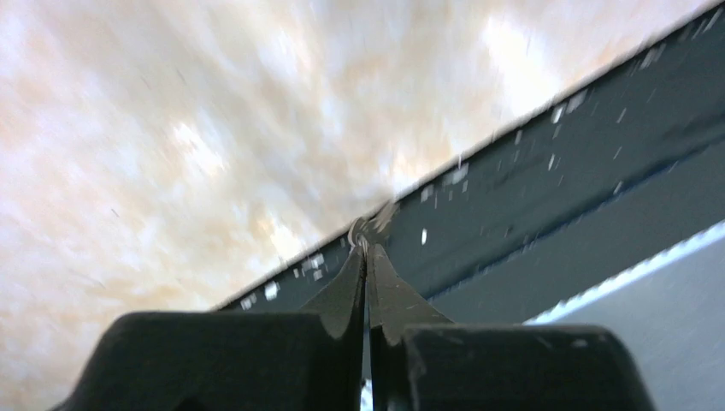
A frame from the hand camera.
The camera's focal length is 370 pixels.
(1) What's farther from the viewpoint: pixel column 432, row 96 or pixel column 173, row 307?
Solution: pixel column 173, row 307
(2) Estimate the depth separation of pixel column 693, row 247 relative to pixel column 591, row 55. A rough figure will do.
Solution: 5 centimetres
(3) How distant is pixel column 173, row 307 from pixel column 591, row 55? A rough figure will do.
Solution: 27 centimetres
(4) Depth reading at pixel column 35, row 336? A rough figure will do.
Solution: 23 centimetres
(5) From this vantage point, how far off is pixel column 199, row 278? A rough figure will do.
Solution: 21 centimetres
